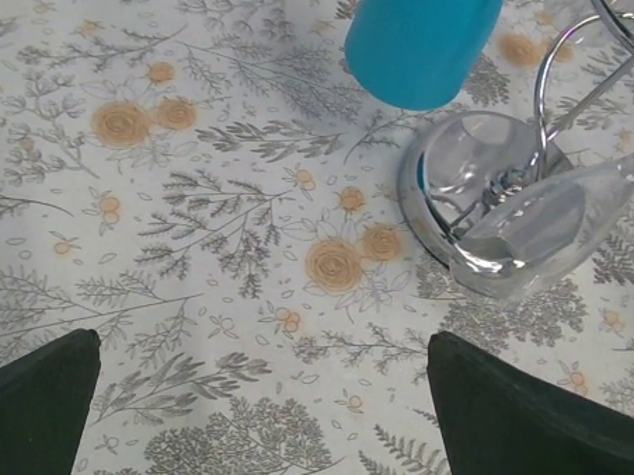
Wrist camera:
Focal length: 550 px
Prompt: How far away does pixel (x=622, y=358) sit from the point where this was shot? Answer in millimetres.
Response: 404 millimetres

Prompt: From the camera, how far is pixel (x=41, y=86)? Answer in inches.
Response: 15.1 inches

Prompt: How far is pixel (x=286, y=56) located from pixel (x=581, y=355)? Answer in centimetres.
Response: 31.8 centimetres

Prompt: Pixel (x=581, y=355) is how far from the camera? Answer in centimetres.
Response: 39.6 centimetres

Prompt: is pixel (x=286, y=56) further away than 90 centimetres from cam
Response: No

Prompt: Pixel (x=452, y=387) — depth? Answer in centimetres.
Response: 13.3 centimetres

